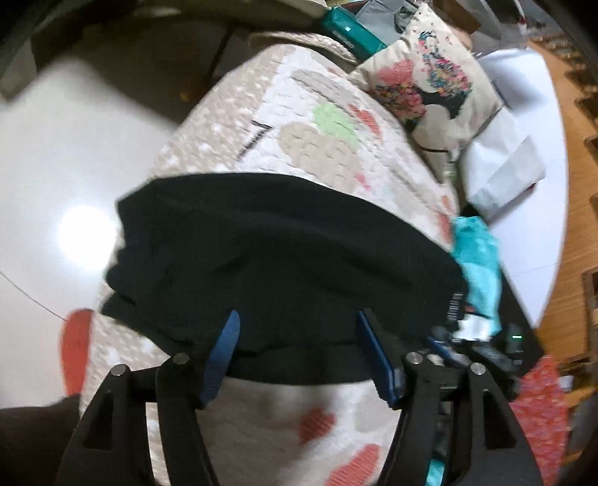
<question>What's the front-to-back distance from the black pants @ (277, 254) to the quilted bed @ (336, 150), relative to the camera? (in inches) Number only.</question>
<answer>3.7</answer>
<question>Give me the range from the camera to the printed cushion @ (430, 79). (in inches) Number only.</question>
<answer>13.4</answer>
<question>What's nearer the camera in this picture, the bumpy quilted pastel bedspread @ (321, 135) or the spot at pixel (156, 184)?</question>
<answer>spot at pixel (156, 184)</answer>
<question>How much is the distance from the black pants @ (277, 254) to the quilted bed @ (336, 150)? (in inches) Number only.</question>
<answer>7.0</answer>
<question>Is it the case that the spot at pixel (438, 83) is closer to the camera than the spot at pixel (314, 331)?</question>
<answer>no</answer>
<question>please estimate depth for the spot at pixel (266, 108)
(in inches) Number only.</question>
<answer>9.2</answer>
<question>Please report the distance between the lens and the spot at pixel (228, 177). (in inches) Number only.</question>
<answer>6.9</answer>
